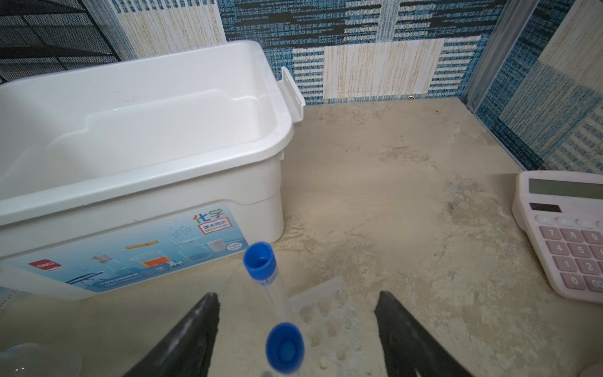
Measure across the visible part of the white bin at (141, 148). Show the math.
Physical size: about 25.9 cm
Edge pixels: (129, 61), (166, 273)
Size in pixels = sqrt((166 - 129)^2 + (273 - 61)^2) = 215 px
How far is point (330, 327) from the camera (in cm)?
22.7
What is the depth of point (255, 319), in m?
0.236
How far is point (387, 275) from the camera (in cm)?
25.6
